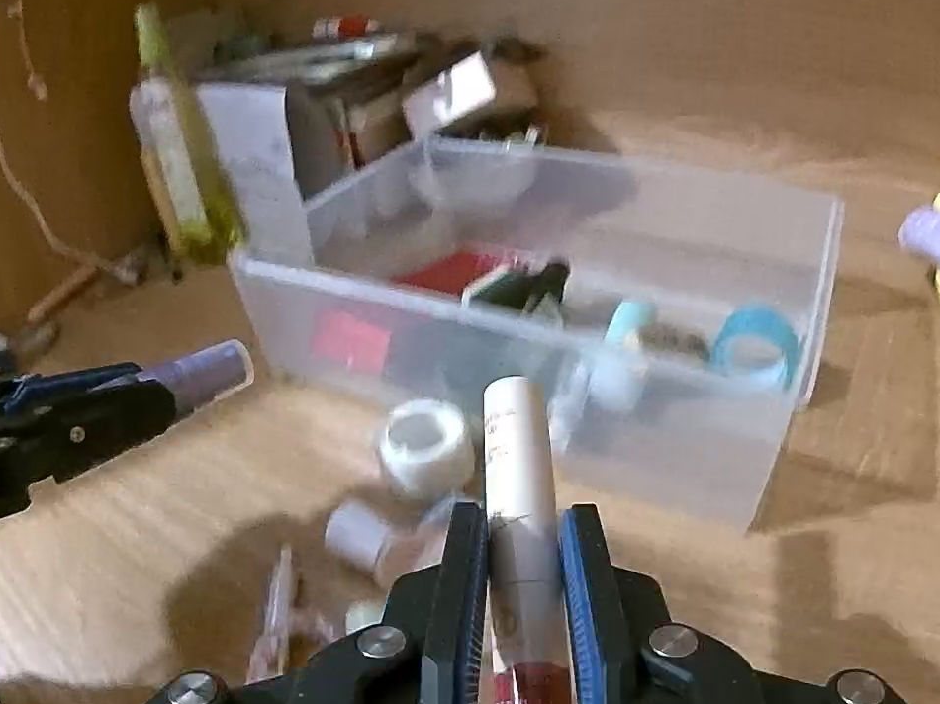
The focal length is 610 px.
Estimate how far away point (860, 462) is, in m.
0.23
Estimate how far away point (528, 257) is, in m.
0.38
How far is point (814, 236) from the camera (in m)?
0.28
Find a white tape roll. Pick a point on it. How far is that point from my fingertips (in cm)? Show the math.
Where the fingertips would meet: pixel (520, 545), depth ≈ 12.9 cm
White tape roll: pixel (426, 443), depth ≈ 24.7 cm
Ahead = object depth − fingertip depth = 24.7 − 12.9 = 11.8 cm
Right of the fingertips ≈ -3.7 cm
Down from the fingertips ≈ -0.9 cm
Total distance = √(ahead² + right² + down²) = √(11.8² + (-3.7)² + (-0.9)²) = 12.4 cm
